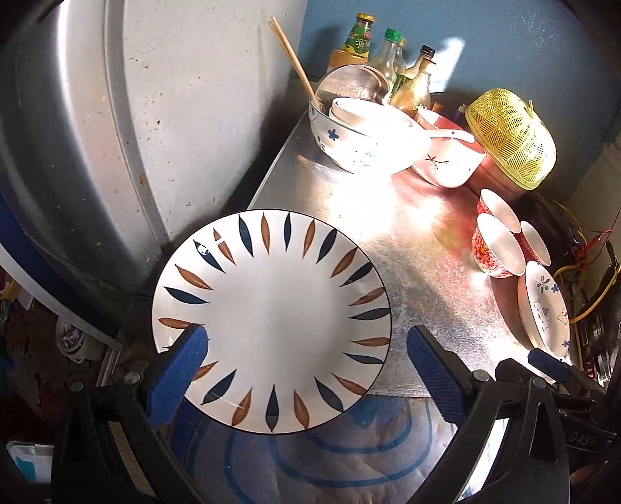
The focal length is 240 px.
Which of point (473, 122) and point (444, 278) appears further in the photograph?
point (473, 122)

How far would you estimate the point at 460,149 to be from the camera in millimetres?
303

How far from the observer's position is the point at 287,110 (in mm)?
488

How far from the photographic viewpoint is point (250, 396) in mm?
153

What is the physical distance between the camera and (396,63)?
13.20 inches

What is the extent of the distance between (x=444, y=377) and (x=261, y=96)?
16.09 inches

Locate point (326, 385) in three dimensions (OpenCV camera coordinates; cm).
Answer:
(1.3, 9.9, 16.6)

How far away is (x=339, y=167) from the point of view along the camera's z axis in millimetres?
357

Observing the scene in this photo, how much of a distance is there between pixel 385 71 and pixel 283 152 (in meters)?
0.263

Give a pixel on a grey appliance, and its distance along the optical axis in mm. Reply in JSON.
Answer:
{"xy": [174, 116], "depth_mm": 148}

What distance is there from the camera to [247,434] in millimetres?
148

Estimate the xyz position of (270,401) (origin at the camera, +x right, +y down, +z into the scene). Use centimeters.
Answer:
(-2.9, 10.7, 15.4)

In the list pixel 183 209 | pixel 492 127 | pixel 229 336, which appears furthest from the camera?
pixel 492 127

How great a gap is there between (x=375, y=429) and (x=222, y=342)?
0.509 feet

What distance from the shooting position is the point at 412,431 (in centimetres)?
16.7

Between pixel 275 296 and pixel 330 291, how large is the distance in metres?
0.052

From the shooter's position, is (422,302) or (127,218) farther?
(422,302)

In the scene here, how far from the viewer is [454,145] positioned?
11.94 inches

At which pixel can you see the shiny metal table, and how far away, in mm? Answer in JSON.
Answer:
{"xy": [408, 252], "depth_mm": 282}
